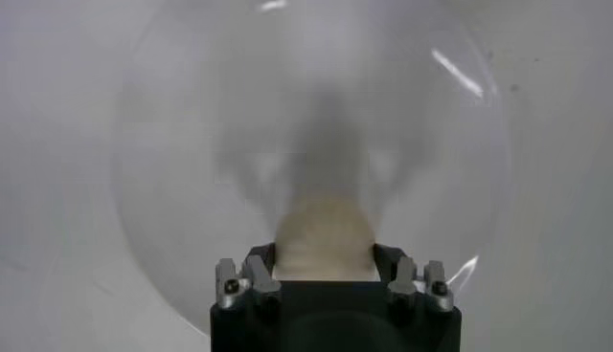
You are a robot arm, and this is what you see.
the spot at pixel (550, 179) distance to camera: 284 mm
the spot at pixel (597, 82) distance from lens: 285 mm
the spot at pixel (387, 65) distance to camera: 258 mm
